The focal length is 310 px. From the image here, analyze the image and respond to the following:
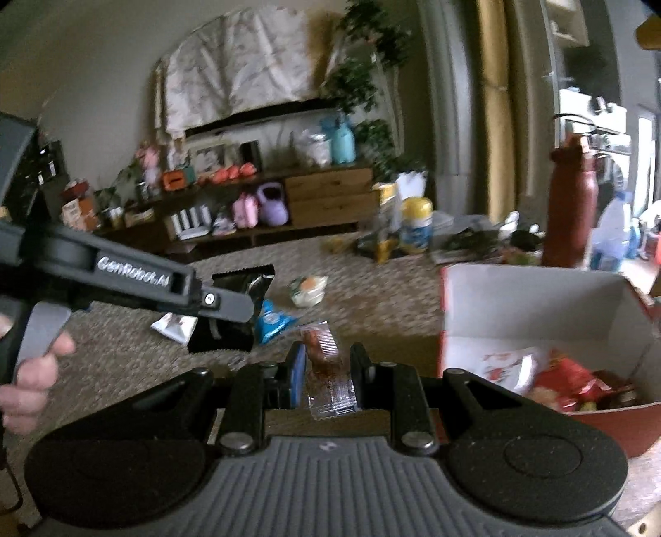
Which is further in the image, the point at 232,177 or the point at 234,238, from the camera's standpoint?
the point at 234,238

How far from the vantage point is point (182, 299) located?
131mm

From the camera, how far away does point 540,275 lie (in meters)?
0.316

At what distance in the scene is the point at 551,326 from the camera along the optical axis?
33.5 cm

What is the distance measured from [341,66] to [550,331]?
1.678 meters

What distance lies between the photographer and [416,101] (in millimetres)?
1577

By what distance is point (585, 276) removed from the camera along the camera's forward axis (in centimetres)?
29.2

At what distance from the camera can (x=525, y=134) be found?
48.35 inches

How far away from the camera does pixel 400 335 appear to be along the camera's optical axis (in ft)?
1.369

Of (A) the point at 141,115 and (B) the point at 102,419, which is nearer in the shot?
(B) the point at 102,419

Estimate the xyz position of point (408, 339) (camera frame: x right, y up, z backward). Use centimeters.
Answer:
(11.0, -8.7, -40.6)

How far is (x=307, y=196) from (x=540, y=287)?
152.3 centimetres

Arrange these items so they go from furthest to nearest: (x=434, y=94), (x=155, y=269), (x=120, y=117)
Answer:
(x=120, y=117)
(x=434, y=94)
(x=155, y=269)

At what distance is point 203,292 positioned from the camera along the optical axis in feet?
0.494

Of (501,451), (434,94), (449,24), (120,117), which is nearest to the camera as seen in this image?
(501,451)

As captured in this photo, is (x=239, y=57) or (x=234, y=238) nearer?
(x=239, y=57)

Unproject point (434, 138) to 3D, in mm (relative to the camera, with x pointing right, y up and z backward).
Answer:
(632, 812, -1623)

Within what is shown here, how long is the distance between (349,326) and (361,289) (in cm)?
10.0

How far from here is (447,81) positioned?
1334 mm

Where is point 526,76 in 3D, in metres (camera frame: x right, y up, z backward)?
(0.987, 0.987, -1.054)

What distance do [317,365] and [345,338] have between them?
30.6 centimetres

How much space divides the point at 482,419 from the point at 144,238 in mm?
2274

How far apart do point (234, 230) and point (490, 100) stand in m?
1.665
